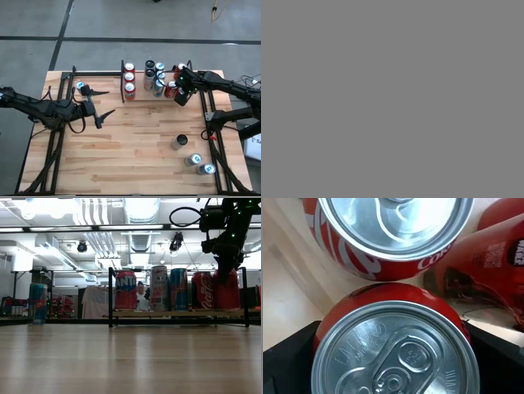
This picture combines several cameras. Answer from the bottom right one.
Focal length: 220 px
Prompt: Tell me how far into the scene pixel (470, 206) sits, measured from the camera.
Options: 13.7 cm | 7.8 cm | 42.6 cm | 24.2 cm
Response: 7.8 cm

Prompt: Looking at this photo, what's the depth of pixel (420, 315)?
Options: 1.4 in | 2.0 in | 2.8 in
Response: 2.8 in

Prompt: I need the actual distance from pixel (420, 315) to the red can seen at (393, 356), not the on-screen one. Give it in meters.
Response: 0.016 m.

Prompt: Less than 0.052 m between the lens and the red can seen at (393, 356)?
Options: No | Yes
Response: No

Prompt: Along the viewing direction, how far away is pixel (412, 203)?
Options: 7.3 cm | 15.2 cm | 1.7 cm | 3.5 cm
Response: 7.3 cm

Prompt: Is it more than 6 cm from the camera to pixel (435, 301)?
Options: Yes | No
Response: Yes

